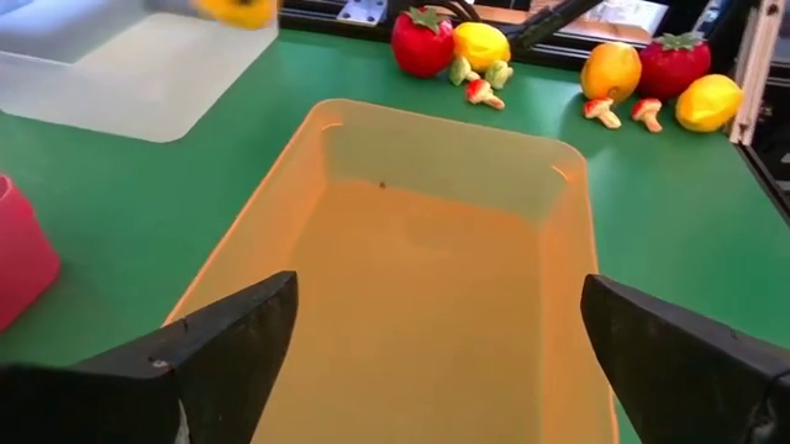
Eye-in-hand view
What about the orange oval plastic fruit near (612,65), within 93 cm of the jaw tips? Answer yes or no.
Yes
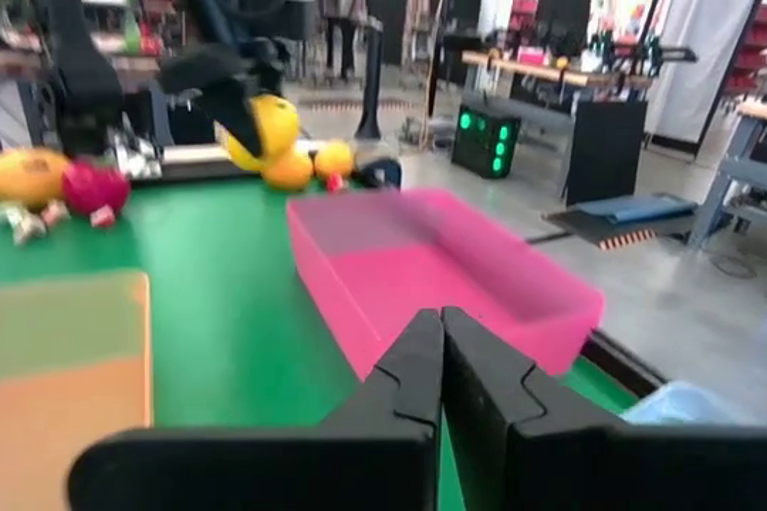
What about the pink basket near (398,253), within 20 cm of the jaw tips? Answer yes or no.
No
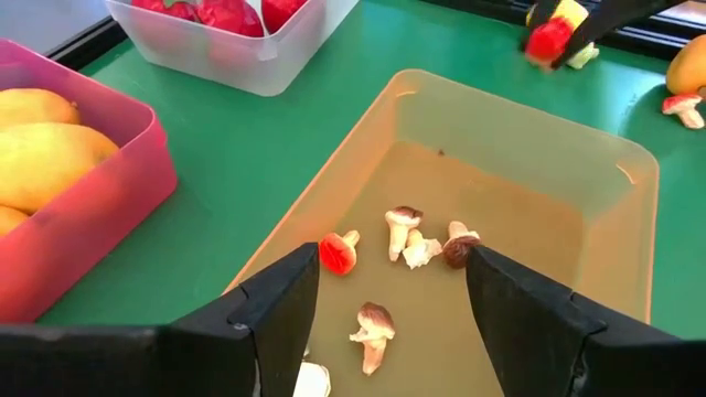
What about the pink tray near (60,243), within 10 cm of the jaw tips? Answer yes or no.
No
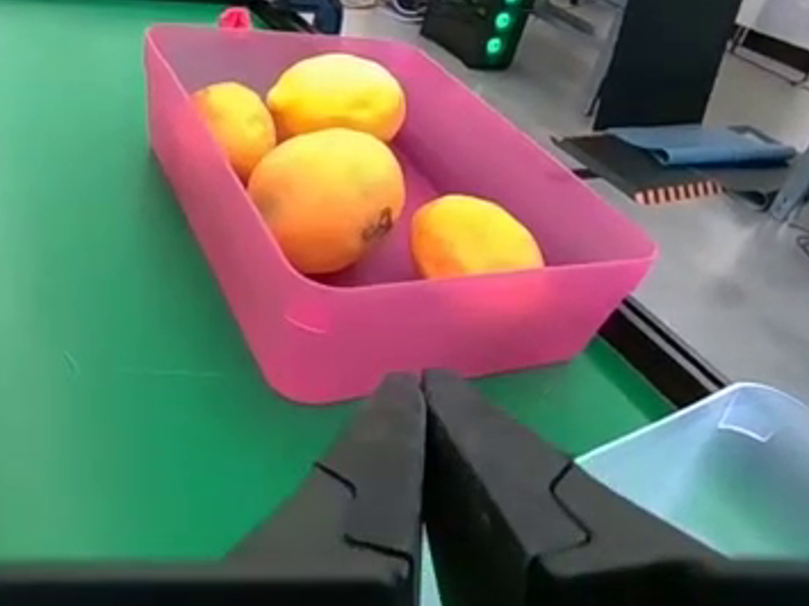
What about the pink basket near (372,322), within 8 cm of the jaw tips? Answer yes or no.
No
